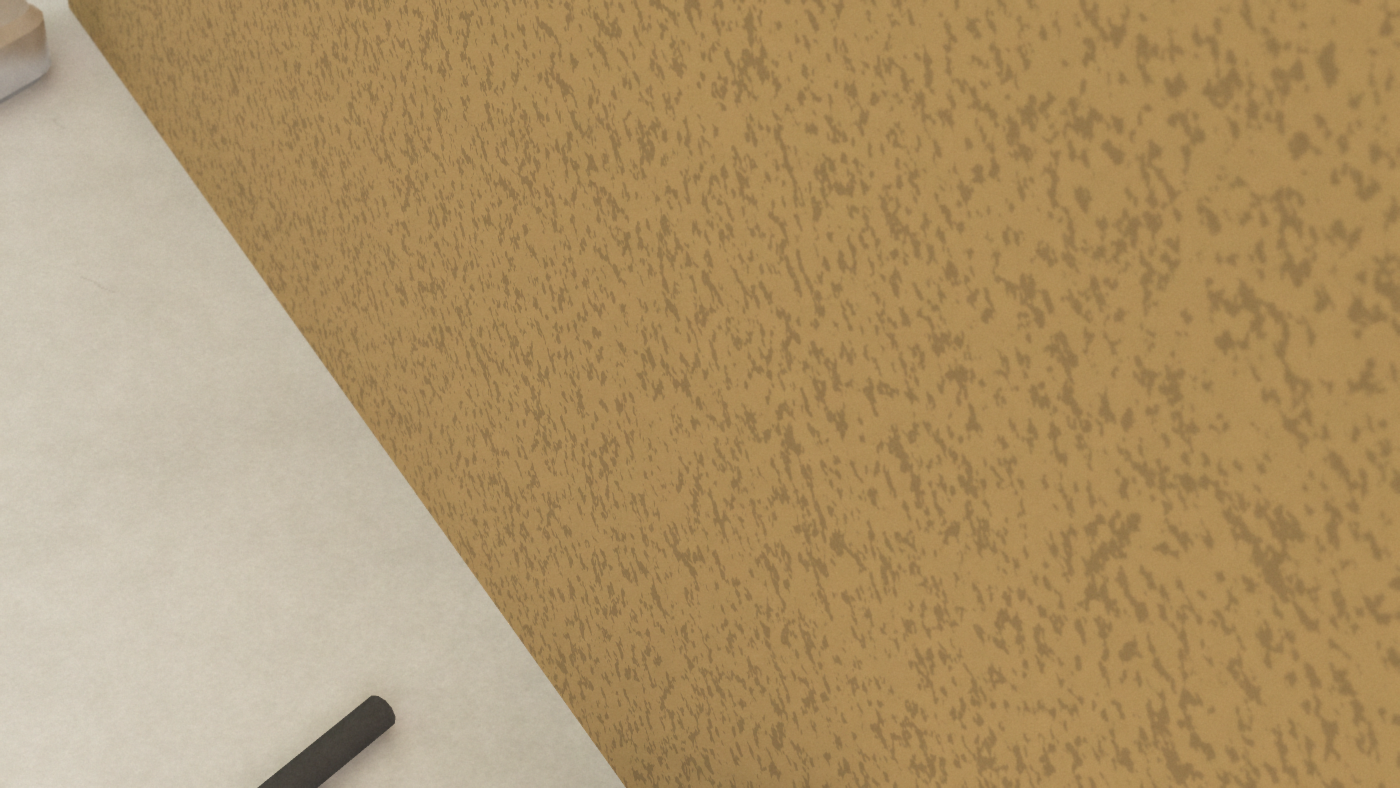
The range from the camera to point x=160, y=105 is 37.8cm.
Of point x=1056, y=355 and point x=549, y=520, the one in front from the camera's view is point x=1056, y=355.
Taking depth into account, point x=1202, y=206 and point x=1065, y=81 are 1.4cm apart.
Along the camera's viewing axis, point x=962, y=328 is 16.5cm out.
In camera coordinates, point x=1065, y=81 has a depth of 14.5cm.
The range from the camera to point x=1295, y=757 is 14.2cm.
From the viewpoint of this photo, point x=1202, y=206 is 13.6cm away.
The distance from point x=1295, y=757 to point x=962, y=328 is 3.8cm.
